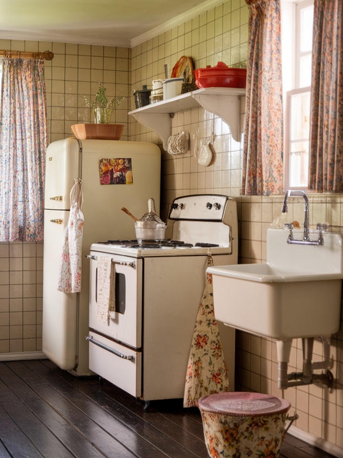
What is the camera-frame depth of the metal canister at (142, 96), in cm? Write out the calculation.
Edge pixels: (143, 85), (143, 106)
True size across the line of sight ~ 14.7 cm
Apparent size = 106 - 85 = 21 px
Focal length ~ 710 px
Depth = focal length * true size / apparent size = 710 * 14.7 / 21 = 497.0 cm
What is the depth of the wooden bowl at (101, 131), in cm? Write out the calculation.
Edge pixels: (71, 129), (123, 129)
True size across the line of sight ~ 35.3 cm
Apparent size = 123 - 71 = 52 px
Depth = focal length * true size / apparent size = 710 * 35.3 / 52 = 482.0 cm
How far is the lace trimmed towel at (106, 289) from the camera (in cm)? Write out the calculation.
Edge pixels: (105, 255), (105, 323)
True size across the line of sight ~ 39.0 cm
Apparent size = 323 - 255 = 68 px
Depth = focal length * true size / apparent size = 710 * 39.0 / 68 = 407.2 cm
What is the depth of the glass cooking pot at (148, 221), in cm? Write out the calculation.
Edge pixels: (121, 209), (164, 238)
True size across the line of sight ~ 31.6 cm
Apparent size = sqrt((164 - 121)**2 + (238 - 209)**2) = 52 px
Depth = focal length * true size / apparent size = 710 * 31.6 / 52 = 431.5 cm
